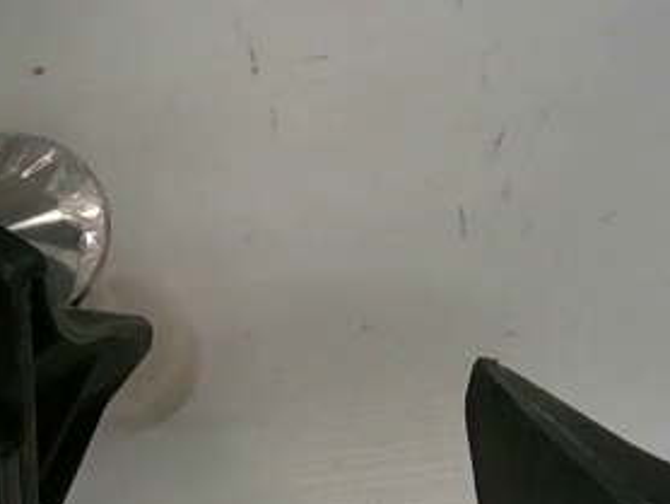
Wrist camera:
**please estimate depth for the surface at (625,83)**
0.455 metres.

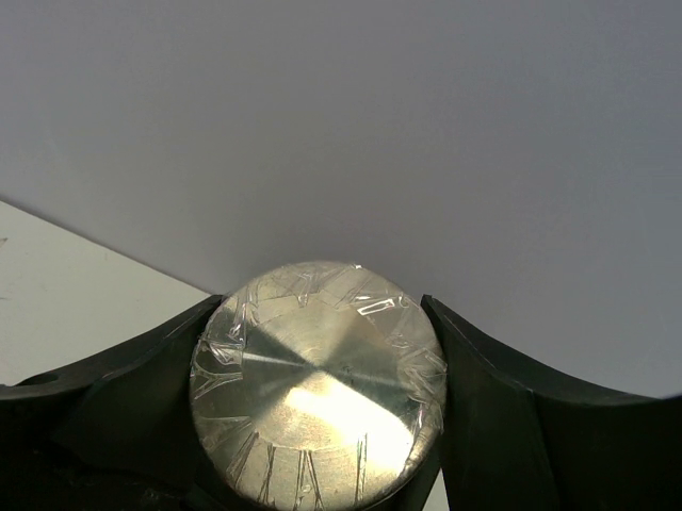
**please estimate depth for the surface at (194,60)**
0.209 metres.

